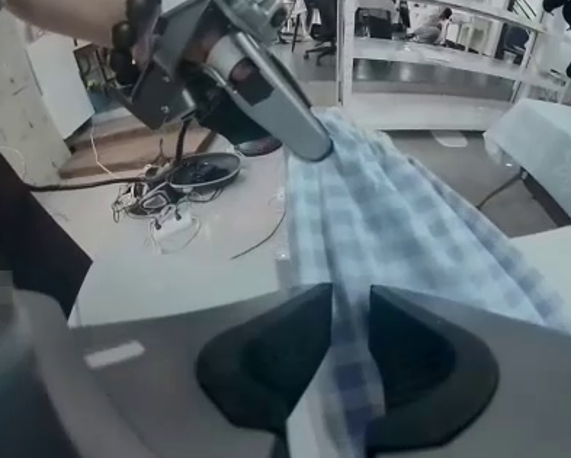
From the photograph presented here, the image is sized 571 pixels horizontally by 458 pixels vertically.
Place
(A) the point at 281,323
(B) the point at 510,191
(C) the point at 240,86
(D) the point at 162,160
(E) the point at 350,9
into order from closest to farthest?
(A) the point at 281,323, (C) the point at 240,86, (E) the point at 350,9, (B) the point at 510,191, (D) the point at 162,160

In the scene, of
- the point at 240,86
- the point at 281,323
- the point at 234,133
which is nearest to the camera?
the point at 281,323

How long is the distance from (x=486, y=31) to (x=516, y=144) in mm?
4048

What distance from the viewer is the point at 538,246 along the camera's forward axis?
0.341ft

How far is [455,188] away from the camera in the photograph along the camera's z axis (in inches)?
40.17

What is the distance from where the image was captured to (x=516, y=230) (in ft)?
2.51

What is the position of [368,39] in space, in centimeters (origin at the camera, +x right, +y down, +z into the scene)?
(50.5, -132.6, 110.1)

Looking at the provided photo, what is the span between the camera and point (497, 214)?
33.44 inches

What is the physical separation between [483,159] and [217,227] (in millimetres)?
1824

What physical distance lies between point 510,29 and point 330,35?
2.37 m

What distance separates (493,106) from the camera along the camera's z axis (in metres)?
1.21

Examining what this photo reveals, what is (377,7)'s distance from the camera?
4.561 ft

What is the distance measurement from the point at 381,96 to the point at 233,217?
1.51 meters

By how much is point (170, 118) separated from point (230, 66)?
0.215 feet

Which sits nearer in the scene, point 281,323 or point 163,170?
point 281,323

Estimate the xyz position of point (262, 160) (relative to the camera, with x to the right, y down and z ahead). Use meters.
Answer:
(-0.169, -0.449, 1.461)

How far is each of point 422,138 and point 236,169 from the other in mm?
1370

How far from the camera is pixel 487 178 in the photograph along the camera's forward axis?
1.00 meters

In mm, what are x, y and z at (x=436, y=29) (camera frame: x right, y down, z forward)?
(2558, -3632, 2278)

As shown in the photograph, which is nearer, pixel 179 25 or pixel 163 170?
pixel 179 25

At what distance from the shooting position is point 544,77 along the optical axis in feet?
2.32

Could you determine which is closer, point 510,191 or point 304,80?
point 510,191

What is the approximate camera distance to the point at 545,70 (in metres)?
0.72
